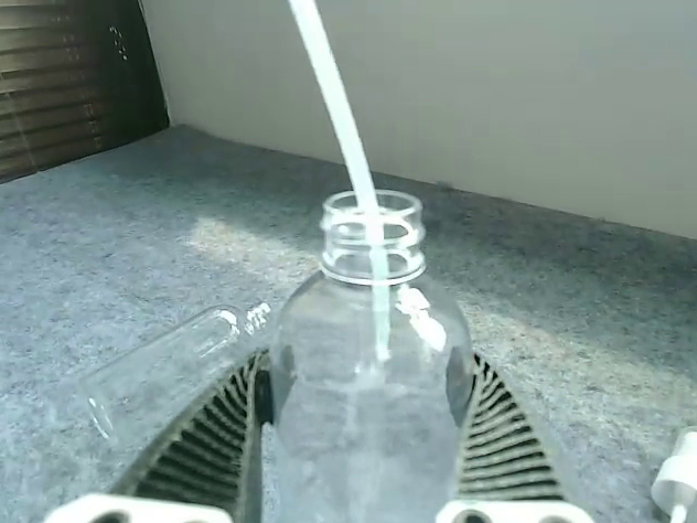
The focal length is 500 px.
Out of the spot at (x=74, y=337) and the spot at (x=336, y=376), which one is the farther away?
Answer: spot at (x=74, y=337)
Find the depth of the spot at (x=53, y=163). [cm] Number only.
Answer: 63.5
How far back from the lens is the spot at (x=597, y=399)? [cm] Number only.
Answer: 26.6
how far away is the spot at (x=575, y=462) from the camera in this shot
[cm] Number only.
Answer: 23.5
